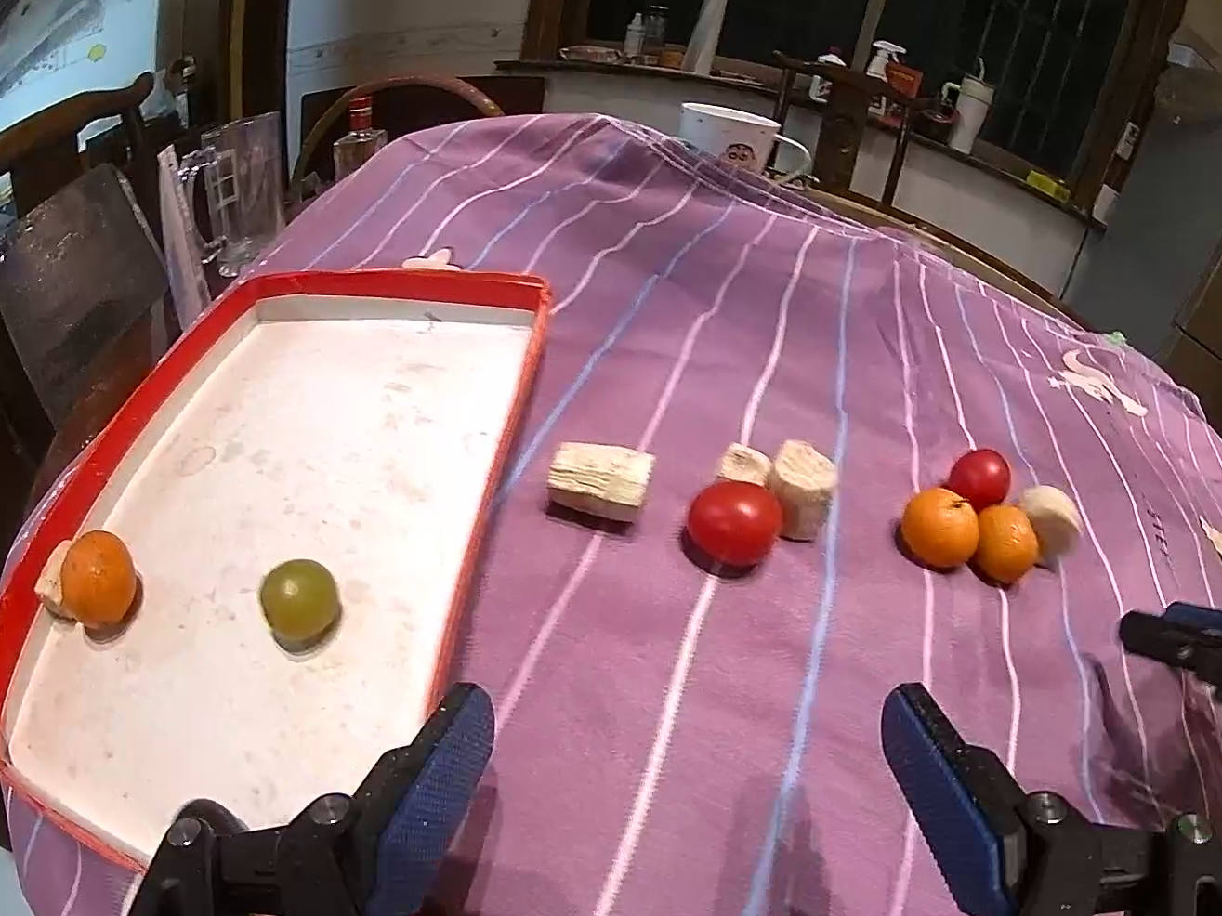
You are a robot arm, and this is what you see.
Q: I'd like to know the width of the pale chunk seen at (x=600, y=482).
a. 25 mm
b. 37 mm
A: b
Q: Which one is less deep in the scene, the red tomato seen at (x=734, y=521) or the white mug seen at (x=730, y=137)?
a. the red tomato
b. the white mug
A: a
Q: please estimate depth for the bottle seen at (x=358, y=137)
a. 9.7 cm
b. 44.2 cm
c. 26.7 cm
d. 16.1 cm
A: b
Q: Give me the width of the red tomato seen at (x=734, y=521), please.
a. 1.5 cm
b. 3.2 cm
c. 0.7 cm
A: b
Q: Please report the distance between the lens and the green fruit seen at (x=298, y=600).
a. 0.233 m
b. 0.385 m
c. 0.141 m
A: c
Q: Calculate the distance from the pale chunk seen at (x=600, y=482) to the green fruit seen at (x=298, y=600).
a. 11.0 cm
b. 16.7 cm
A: a
